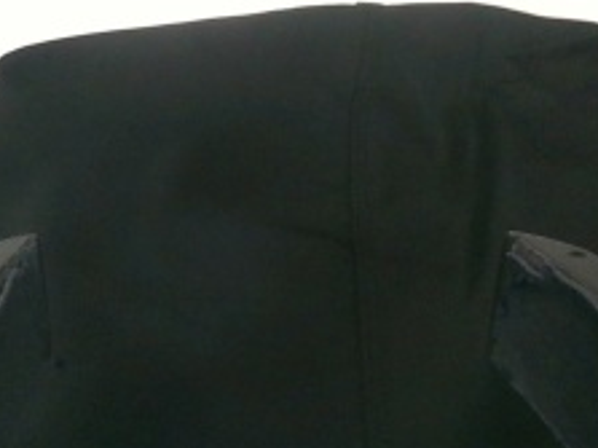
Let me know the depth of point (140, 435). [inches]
6.2 in

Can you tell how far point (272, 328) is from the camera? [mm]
169 mm

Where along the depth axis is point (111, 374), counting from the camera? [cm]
16.1 cm

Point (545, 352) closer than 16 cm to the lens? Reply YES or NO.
YES

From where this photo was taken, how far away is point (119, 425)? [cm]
15.8 cm

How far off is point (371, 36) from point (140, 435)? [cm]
17.5 cm

